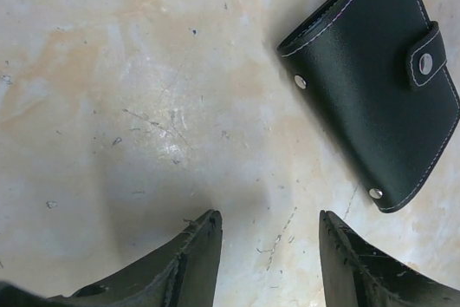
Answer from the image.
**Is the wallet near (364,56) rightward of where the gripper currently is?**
yes

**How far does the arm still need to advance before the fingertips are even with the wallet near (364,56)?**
roughly 6.1 centimeters

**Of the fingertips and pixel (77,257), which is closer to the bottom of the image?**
pixel (77,257)

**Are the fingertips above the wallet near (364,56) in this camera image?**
no

